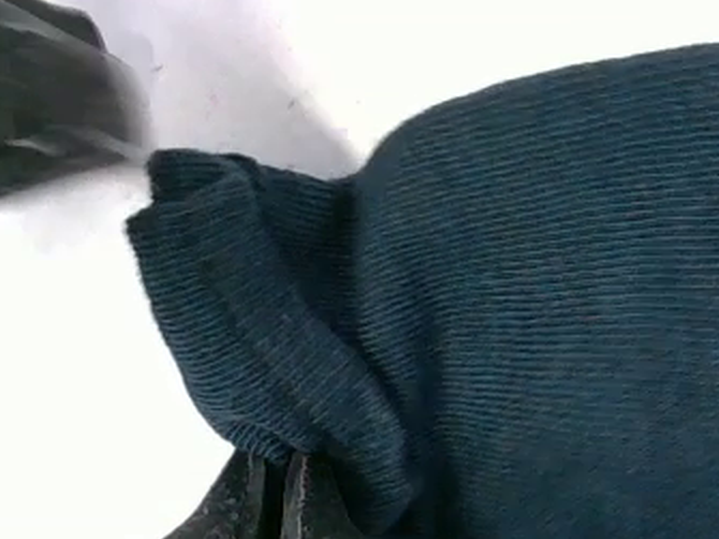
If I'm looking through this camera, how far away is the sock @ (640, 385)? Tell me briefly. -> Around 11.0cm.
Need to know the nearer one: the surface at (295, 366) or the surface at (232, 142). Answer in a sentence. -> It looks like the surface at (295, 366) is nearer.
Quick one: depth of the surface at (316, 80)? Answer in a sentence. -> I'd say 14.9cm.
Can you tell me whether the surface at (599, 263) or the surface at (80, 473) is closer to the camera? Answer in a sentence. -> The surface at (599, 263) is closer to the camera.
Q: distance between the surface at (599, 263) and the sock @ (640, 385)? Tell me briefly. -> Roughly 1.7cm.
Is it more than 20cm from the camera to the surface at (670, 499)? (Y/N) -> N
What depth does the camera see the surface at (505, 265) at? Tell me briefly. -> About 11.9cm from the camera.
